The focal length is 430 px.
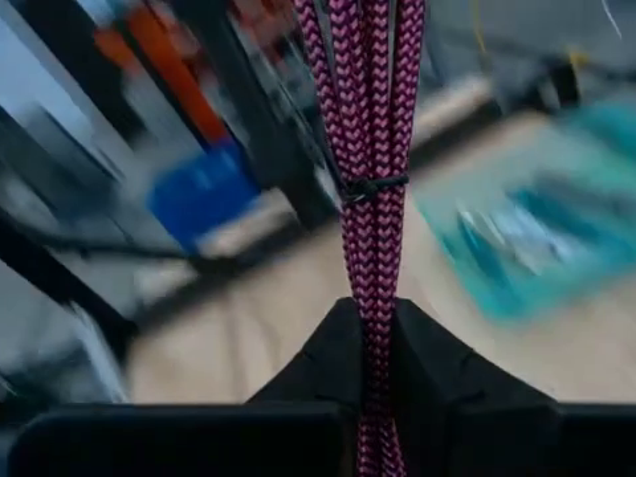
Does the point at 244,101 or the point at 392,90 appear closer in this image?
the point at 392,90

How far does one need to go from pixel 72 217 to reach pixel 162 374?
3050 millimetres

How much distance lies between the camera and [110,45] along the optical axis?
99.97 inches

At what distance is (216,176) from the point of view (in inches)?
91.94

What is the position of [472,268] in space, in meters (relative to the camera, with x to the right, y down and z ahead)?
(0.180, 0.034, 0.491)

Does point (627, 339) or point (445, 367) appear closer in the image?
point (445, 367)

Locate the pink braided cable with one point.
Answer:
(362, 146)

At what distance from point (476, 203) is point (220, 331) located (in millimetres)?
399

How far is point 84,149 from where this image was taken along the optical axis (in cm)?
327.4

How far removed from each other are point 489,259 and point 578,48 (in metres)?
2.653

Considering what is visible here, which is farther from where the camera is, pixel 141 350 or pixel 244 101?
pixel 141 350

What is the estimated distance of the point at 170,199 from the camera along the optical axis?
233.2 centimetres

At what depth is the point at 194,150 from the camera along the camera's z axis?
2.929 m

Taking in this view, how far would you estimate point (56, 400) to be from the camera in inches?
27.77

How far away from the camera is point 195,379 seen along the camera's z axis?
57.5cm

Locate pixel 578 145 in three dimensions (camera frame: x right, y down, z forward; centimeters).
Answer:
(34.3, -12.3, 55.2)

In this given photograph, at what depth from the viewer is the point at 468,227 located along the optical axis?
52.5 centimetres

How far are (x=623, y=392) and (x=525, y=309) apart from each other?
0.110 meters
